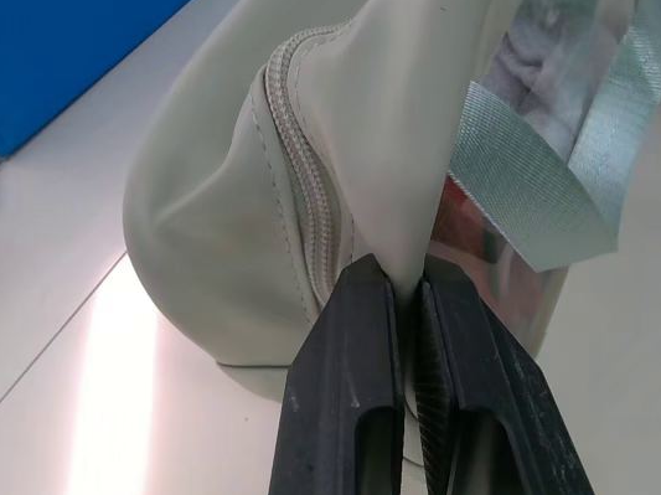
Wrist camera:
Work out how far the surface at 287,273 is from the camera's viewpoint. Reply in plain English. 11.1 centimeters, roughly.
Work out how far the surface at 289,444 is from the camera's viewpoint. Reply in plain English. 5.9 centimeters, roughly.
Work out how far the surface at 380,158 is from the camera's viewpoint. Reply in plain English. 8.0 centimeters, roughly.
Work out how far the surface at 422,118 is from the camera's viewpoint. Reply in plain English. 8.0 centimeters, roughly.
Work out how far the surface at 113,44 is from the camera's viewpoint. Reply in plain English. 43.0 centimeters, roughly.
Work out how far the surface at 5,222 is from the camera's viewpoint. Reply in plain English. 36.8 centimeters, roughly.
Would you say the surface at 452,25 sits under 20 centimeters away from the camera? Yes.
